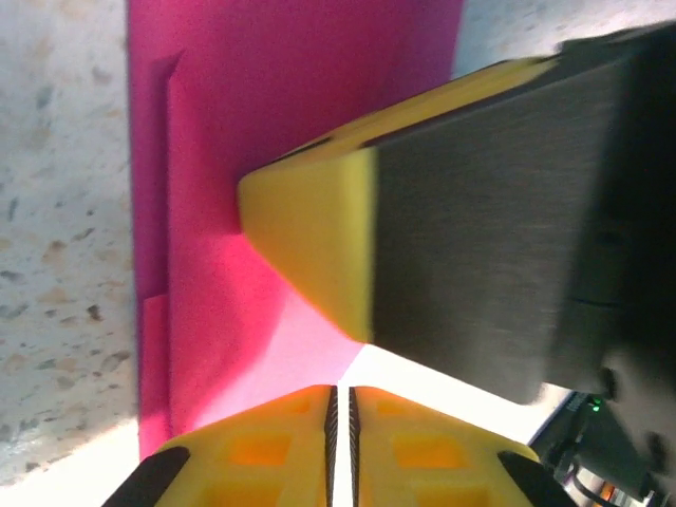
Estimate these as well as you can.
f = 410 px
Can you tell me the distance from the gripper's fingers to the paper located at (264, 106)? Give it in meters. Number only.
0.069
